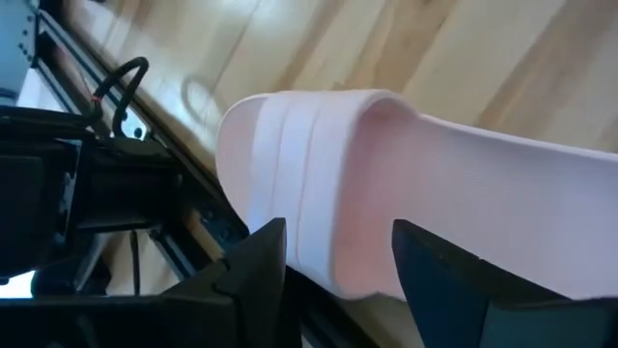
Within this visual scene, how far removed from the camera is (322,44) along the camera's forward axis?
21.6 centimetres

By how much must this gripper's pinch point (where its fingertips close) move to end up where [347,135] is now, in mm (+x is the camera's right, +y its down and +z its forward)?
(5, -37, 23)

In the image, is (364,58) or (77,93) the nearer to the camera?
(364,58)

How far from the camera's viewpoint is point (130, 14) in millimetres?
333

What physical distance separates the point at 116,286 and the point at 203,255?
0.146 meters

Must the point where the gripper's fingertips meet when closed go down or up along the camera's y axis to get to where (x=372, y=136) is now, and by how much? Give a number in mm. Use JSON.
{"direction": "up", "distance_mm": 41}

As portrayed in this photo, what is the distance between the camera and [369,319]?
0.192 metres

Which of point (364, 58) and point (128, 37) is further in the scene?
point (128, 37)

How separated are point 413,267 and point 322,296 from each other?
13.3 centimetres

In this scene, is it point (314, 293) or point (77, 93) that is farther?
point (77, 93)

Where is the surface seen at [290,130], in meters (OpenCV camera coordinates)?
(-0.010, -0.023, 0.150)

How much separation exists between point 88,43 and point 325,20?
1.077 ft

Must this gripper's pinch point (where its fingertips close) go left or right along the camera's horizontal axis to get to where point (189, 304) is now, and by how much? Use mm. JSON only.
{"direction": "left", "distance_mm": 26}

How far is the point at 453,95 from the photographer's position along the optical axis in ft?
0.571

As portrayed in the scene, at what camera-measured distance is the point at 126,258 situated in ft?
1.047

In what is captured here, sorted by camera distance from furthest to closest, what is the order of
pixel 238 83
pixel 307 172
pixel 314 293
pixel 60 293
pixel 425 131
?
pixel 60 293
pixel 238 83
pixel 314 293
pixel 425 131
pixel 307 172

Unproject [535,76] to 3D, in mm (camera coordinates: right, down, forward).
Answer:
(112, -50, 155)

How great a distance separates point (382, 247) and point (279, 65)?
0.151 meters

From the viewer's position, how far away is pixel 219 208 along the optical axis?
233mm

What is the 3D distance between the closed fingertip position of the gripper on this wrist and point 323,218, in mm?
30

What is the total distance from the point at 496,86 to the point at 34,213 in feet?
0.798

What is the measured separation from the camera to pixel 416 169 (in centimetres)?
17.3

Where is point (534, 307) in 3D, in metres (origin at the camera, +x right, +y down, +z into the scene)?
(0.034, 0.020, 0.047)

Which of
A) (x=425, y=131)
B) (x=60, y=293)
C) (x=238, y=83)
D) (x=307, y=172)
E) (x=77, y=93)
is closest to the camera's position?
(x=307, y=172)

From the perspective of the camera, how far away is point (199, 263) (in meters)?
0.253

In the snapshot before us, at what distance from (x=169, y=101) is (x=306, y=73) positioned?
151mm

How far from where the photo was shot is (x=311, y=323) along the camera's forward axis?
0.648ft
